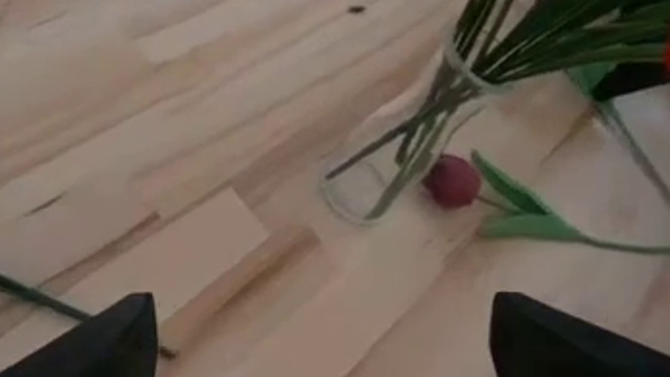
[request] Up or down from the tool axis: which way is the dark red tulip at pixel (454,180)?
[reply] down
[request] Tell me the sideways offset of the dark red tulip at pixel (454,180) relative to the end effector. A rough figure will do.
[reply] right: 12 centimeters
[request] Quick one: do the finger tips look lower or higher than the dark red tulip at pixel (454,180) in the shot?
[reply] lower
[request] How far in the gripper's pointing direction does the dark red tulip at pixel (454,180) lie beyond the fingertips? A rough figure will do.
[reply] 34 centimeters
